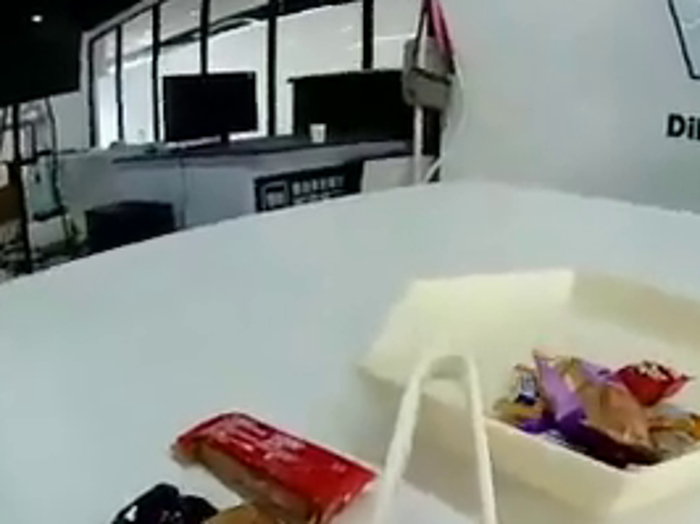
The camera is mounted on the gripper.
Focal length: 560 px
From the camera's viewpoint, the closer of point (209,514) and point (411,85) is point (209,514).
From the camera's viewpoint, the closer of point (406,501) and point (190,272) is point (406,501).
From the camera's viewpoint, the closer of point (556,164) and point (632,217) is point (632,217).
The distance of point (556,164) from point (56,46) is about 238 cm.
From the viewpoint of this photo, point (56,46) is 214 cm away.
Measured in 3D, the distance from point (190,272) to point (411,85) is 220 cm.
